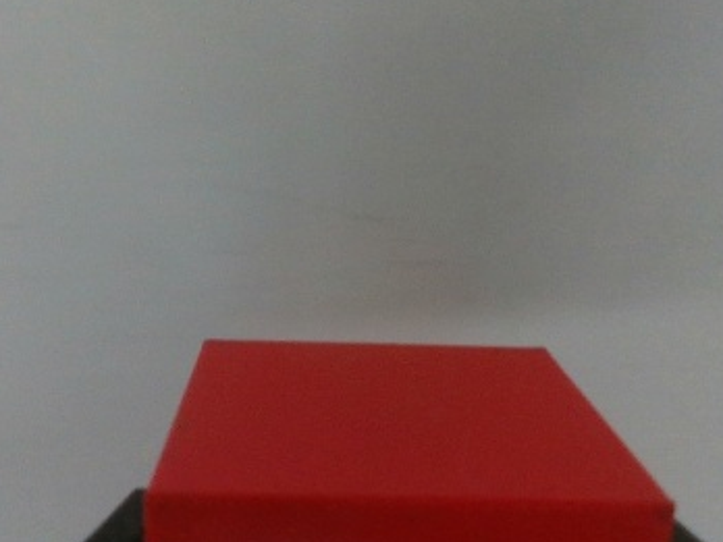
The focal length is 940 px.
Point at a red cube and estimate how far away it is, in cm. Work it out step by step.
Pixel: (410, 516)
Edge pixels: (146, 512), (672, 512)
Size in pixels = 672 - 146 = 526 px
Actual size ~ 5.4 cm
Depth = focal length * actual size / size in pixels = 940 * 5.4 / 526 = 9.7 cm
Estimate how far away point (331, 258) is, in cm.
18.1
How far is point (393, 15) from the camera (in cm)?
17.2
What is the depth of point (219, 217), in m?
0.178
